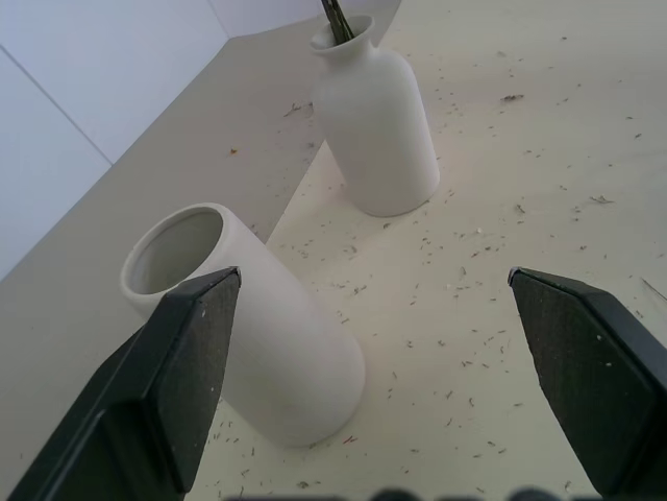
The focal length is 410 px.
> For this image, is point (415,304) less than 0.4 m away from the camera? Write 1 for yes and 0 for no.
1
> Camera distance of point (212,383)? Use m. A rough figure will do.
About 0.08 m
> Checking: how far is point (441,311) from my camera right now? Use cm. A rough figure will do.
About 26 cm
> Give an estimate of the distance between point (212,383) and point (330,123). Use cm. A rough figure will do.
About 23 cm
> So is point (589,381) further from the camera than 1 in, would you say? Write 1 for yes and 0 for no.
1
